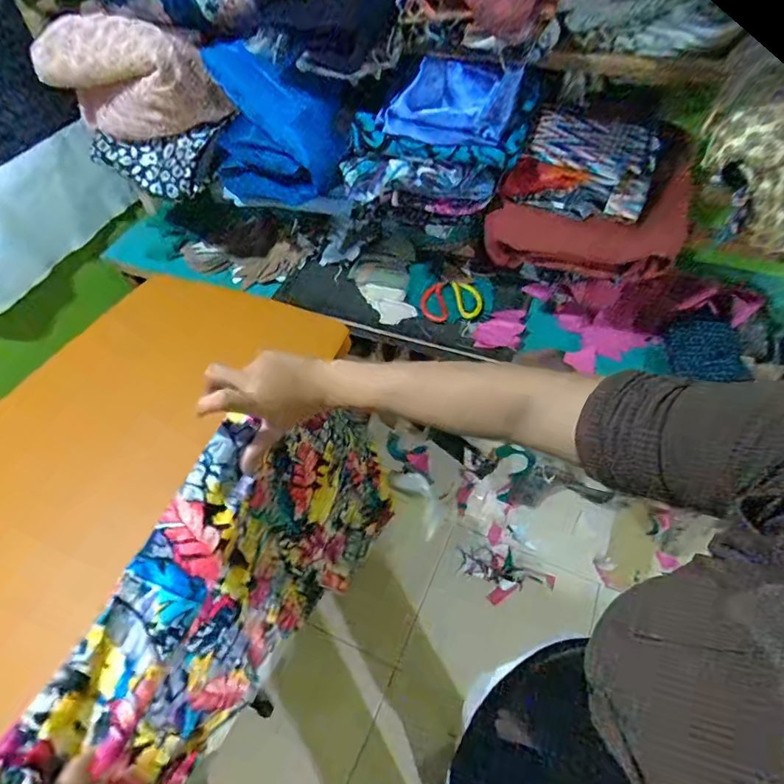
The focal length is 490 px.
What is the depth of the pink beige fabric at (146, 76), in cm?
84.7
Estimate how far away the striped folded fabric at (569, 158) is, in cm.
74.1
